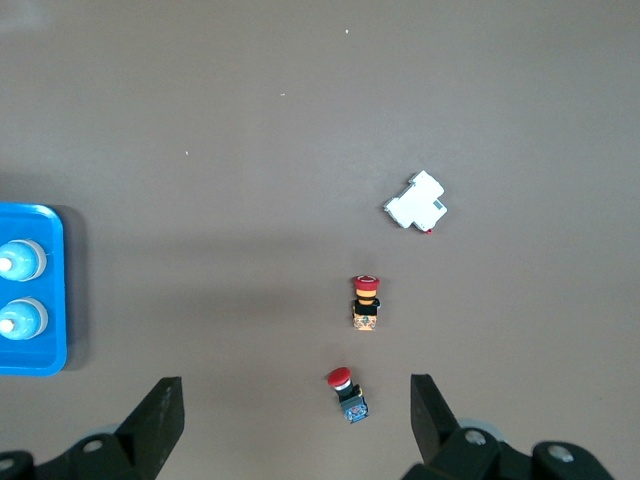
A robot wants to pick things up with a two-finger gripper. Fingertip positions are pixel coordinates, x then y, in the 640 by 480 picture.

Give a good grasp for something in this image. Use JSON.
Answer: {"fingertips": [[333, 399], [365, 384]]}

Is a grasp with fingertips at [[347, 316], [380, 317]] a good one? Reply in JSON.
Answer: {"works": true}

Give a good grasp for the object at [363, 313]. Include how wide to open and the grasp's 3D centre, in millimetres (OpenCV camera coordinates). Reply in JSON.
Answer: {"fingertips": [[347, 301], [385, 302]], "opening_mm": 58, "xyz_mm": [67, 92, 591]}

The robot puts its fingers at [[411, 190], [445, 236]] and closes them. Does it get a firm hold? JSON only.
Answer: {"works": false, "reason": "finger_hits_object"}

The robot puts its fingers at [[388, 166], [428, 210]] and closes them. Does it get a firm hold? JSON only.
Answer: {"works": false, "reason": "finger_hits_object"}

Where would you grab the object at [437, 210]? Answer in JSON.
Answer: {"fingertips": [[394, 187], [439, 222]]}

